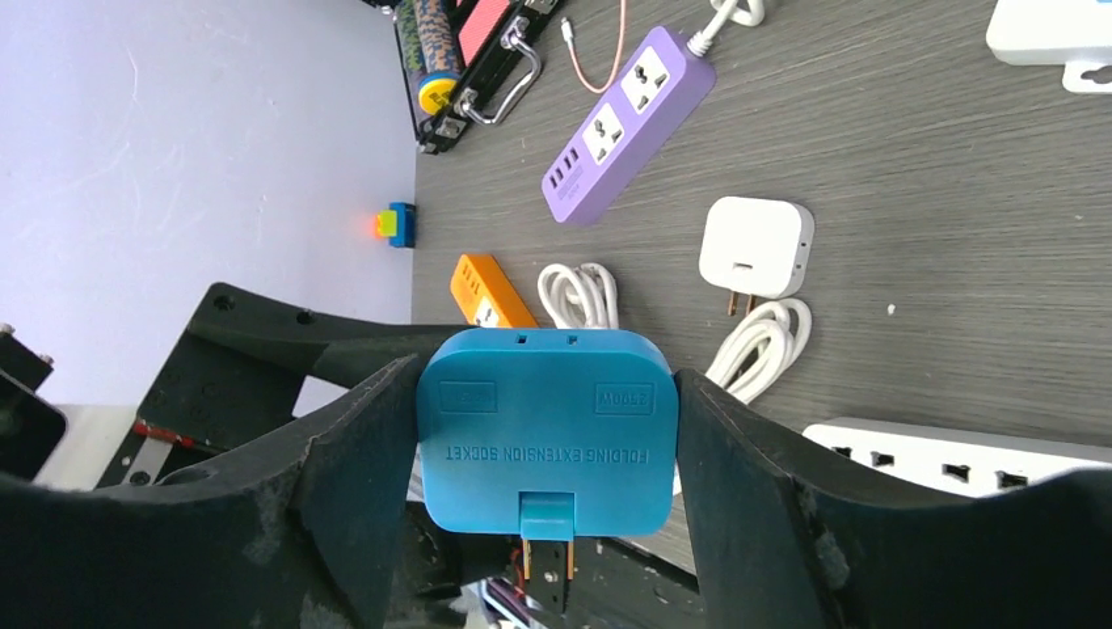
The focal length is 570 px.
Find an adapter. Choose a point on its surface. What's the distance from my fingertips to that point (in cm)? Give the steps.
Where the fingertips would meet: at (547, 380), depth ≈ 14.9 cm
Adapter: at (548, 433), depth ≈ 13.8 cm
Forward = object depth - fingertip depth = 13.8 - 14.9 = -1.1 cm
Right of the fingertips ≈ 0.1 cm
Down from the fingertips ≈ 1.1 cm
Distance = sqrt(forward^2 + right^2 + down^2) = sqrt((-1.1)^2 + 0.1^2 + 1.1^2) = 1.6 cm
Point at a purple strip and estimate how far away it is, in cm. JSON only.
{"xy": [630, 125], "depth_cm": 39.7}
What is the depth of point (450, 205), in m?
0.665
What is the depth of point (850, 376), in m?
0.309
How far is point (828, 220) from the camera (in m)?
0.318
